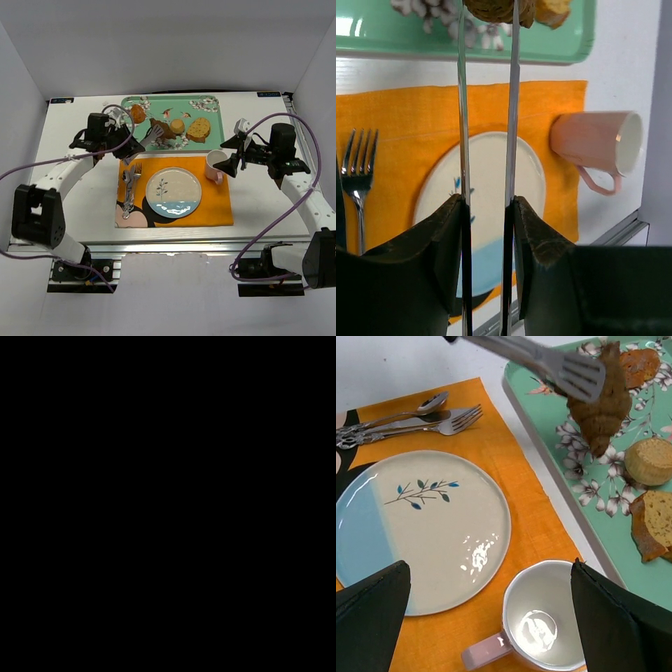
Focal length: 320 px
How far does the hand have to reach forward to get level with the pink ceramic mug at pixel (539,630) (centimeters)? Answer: roughly 4.4 cm
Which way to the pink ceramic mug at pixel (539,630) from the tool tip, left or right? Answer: right
